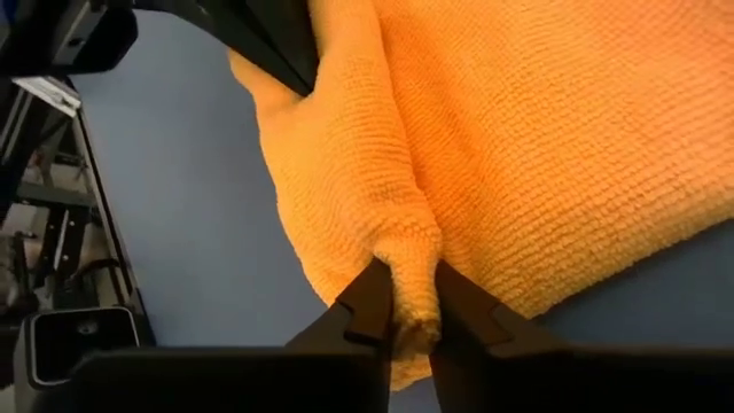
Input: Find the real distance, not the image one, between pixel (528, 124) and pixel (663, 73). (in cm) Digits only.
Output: 3
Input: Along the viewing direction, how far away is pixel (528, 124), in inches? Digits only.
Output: 4
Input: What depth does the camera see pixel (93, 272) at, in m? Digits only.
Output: 0.24
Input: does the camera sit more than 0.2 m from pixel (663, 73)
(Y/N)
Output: N
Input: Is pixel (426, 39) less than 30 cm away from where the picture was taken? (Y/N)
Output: Y
